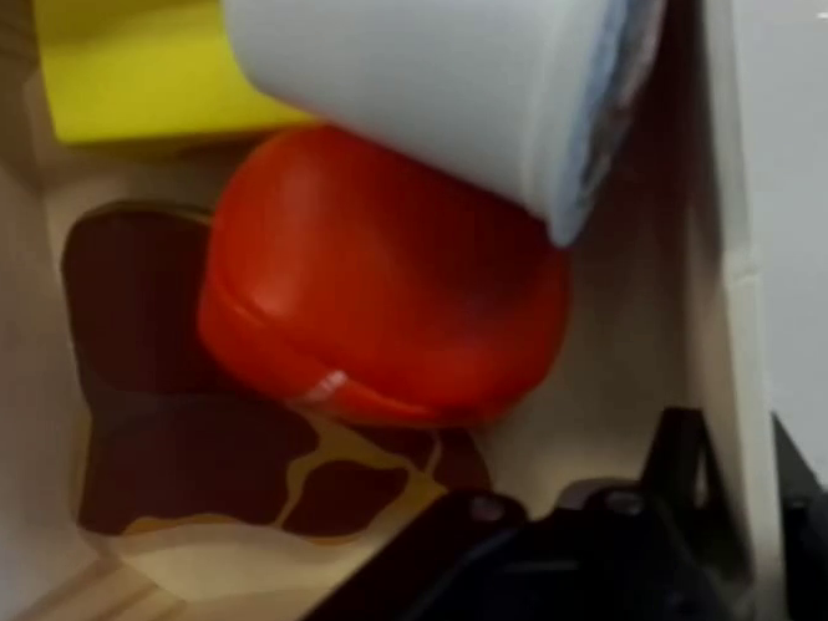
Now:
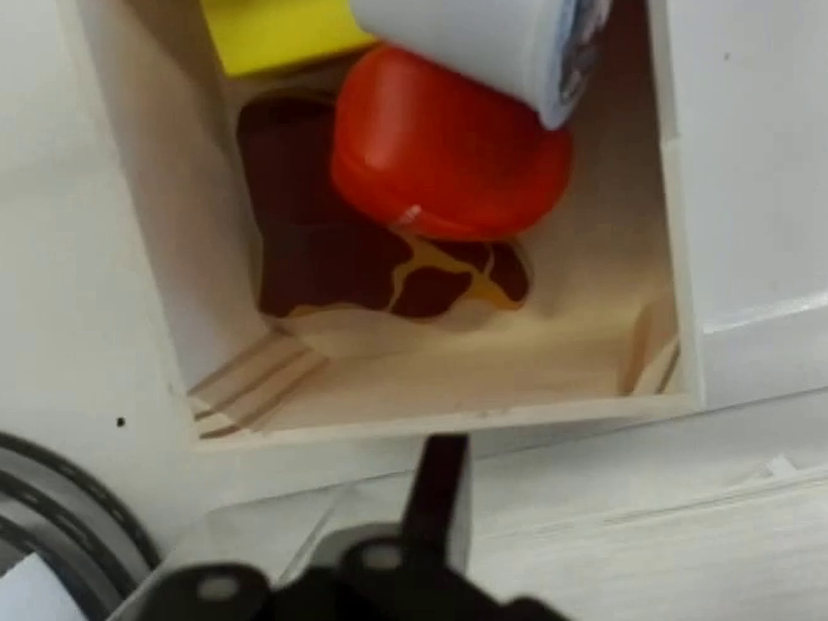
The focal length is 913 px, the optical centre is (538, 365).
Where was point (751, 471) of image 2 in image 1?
out of view
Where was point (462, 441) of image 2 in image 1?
on the gripper
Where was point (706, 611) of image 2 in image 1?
out of view
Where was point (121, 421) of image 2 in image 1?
out of view
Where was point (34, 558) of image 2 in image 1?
out of view
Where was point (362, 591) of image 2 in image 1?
on the gripper
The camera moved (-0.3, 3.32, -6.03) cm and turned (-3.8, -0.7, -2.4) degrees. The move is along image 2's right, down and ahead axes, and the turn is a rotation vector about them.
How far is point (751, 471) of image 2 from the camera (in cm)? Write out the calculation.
In image 1: out of view, so can't triangulate
Depth ≈ 27.9 cm
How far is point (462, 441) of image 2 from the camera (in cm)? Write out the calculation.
In image 1: it moves with the camera, so can't triangulate
Depth ≈ 15.1 cm
